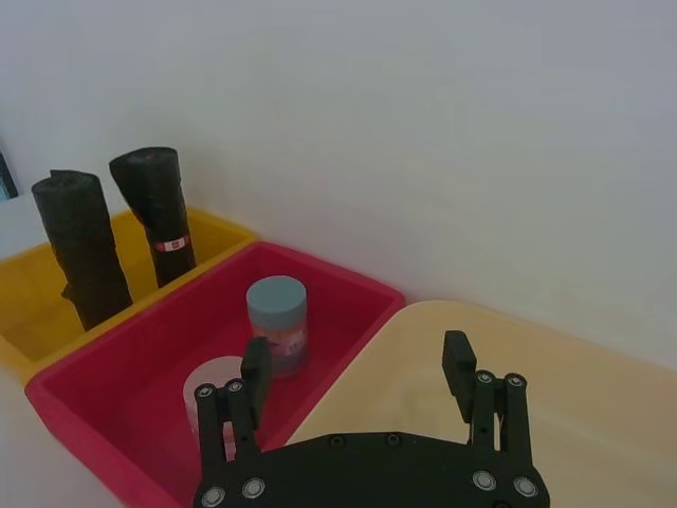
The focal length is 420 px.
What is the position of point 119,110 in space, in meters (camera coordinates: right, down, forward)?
(-0.276, -0.179, 0.514)

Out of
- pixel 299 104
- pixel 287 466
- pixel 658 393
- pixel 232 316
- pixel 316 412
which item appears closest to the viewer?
pixel 287 466

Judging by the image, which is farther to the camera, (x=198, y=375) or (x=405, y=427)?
(x=405, y=427)

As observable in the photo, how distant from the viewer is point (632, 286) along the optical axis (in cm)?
27.7

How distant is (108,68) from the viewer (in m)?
0.489

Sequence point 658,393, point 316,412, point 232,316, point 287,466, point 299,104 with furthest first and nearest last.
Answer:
1. point 232,316
2. point 299,104
3. point 658,393
4. point 316,412
5. point 287,466

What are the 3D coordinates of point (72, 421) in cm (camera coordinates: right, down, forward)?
(-16.4, 10.3, 25.2)

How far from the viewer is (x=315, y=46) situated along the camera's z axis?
0.329 metres

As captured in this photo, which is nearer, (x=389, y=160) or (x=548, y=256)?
(x=548, y=256)

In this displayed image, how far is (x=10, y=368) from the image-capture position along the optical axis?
28.9cm

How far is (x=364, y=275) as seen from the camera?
1.294ft

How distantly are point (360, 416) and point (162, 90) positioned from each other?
39.4 cm

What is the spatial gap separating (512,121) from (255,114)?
0.234 m

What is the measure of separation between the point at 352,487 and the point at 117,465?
0.633 feet

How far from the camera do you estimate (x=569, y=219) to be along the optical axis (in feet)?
0.920

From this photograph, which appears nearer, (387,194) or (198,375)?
(198,375)

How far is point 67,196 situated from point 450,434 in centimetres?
34.9

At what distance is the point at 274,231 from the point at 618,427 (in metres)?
0.350

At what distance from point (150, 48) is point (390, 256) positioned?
0.334 m

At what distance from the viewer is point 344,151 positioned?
35.8cm

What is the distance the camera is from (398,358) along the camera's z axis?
1.168 feet

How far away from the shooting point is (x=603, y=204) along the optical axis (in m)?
0.265

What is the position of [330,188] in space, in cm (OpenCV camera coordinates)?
(-0.9, -6.0, 38.4)
